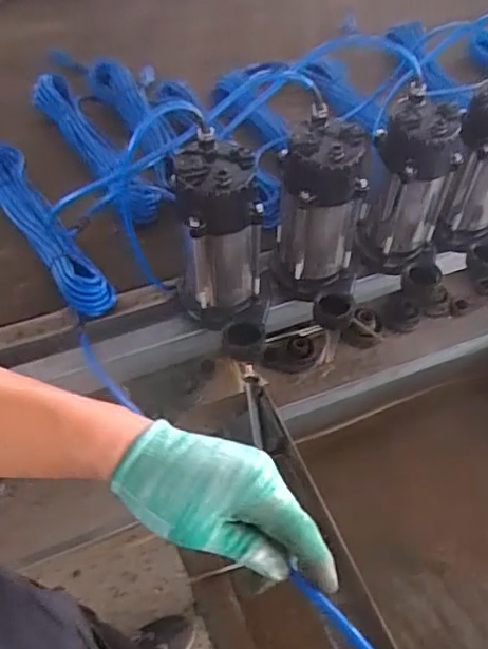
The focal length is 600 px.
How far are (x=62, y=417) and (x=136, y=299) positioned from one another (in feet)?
1.539

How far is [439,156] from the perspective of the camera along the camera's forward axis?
711mm

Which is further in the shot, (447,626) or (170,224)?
(170,224)

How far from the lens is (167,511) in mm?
384

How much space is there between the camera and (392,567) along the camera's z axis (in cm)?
74.8

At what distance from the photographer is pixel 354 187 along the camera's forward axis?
2.324 ft

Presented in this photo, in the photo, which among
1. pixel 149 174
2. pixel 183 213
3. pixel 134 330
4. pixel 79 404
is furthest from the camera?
pixel 149 174

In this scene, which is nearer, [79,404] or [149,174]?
[79,404]

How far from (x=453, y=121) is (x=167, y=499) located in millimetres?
583

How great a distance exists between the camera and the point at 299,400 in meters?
0.767

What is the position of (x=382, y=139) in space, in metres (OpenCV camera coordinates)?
(0.178, -0.230, 0.769)

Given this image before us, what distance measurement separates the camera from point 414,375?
83.4 cm

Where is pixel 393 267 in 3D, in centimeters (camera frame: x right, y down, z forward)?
(22.1, -8.2, 87.6)

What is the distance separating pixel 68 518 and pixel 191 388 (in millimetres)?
833

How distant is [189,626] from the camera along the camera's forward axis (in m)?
1.270

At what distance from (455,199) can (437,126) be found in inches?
6.43

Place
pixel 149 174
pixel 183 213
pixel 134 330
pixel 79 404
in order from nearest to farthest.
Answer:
pixel 79 404 → pixel 183 213 → pixel 134 330 → pixel 149 174

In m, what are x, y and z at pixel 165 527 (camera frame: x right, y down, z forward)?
(-0.049, 0.131, 0.387)

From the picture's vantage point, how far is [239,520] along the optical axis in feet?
1.271

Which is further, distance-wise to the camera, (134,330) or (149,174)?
(149,174)

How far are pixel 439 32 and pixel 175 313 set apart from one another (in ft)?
1.694

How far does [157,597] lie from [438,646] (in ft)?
2.575

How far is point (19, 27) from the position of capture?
44.33 inches
